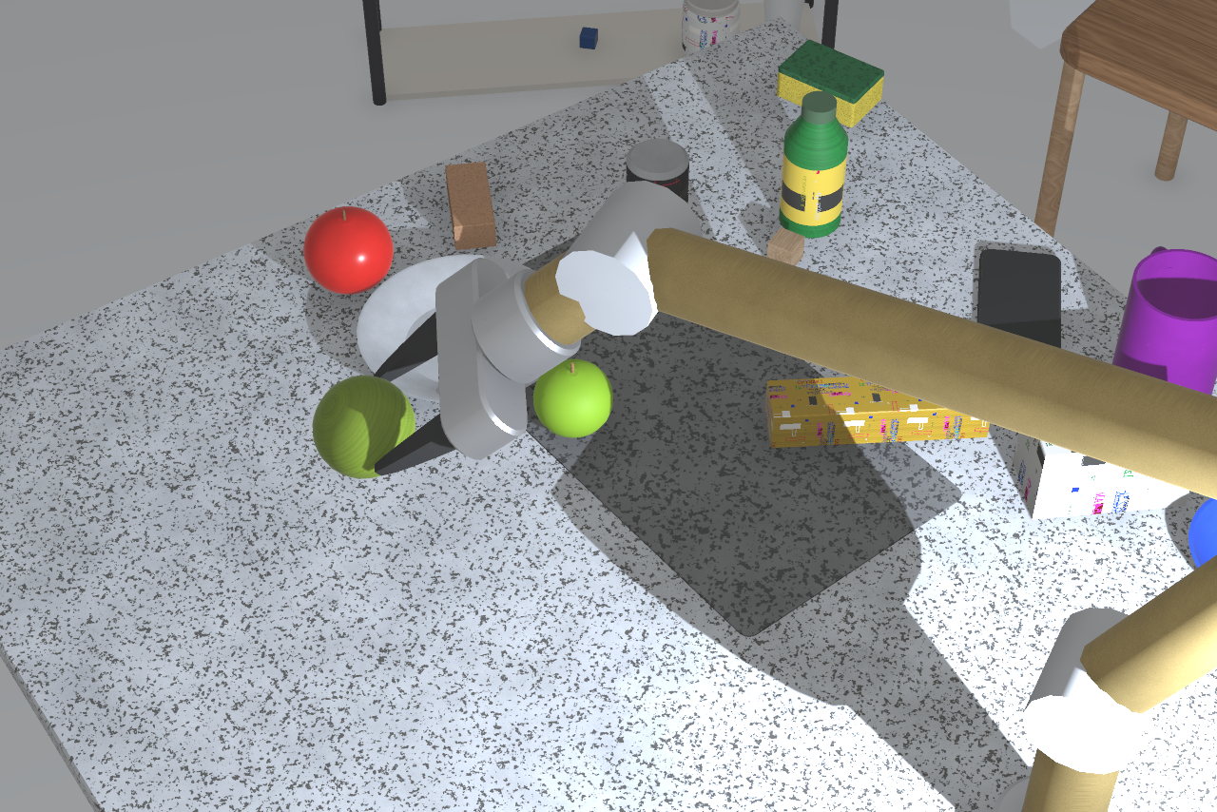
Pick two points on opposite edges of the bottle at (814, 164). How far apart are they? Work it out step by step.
True size: about 5.5 cm
Edges: (782, 162), (846, 167)
Size in pixels = sqrt((846 - 782)^2 + (167 - 162)^2) = 64 px
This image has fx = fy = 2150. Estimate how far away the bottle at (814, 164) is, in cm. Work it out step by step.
Depth = focal length * true size / size in pixels = 2150 * 5.5 / 64 = 184.8 cm
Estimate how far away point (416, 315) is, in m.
1.85
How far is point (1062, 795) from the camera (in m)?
1.40
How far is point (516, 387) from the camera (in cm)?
145.7
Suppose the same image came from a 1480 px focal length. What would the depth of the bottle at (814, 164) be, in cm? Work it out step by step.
Depth = focal length * true size / size in pixels = 1480 * 5.5 / 64 = 127.2 cm
